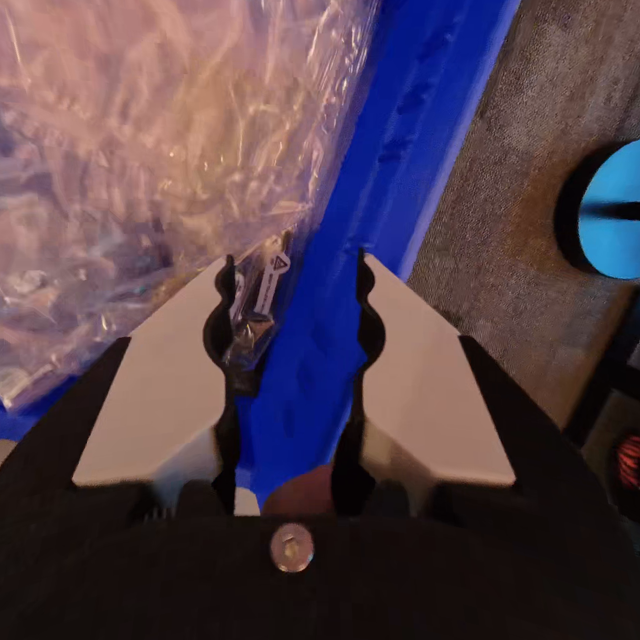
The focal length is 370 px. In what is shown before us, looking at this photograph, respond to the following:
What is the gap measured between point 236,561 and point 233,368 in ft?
0.584

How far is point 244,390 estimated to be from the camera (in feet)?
0.786

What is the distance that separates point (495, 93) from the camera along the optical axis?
2.973 feet

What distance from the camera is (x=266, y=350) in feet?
0.802

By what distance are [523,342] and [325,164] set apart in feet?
3.772

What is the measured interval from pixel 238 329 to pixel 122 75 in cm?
12.9

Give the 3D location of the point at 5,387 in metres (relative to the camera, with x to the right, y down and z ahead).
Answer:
(-0.154, 0.032, 0.173)

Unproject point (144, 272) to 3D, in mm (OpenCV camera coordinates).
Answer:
(-81, -22, 162)

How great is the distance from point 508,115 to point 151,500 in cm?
114.3

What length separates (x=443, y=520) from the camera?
0.221 ft

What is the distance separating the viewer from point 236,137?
0.513 feet

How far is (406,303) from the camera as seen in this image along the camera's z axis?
0.105m

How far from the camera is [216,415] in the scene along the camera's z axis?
7.2 centimetres

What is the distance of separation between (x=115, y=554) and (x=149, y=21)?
171 mm

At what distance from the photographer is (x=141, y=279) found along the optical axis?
0.162 meters

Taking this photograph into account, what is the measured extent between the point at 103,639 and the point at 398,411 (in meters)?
0.054

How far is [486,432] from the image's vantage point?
7.3 cm

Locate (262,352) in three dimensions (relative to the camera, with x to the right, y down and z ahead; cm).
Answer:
(-3.6, 1.8, 22.2)
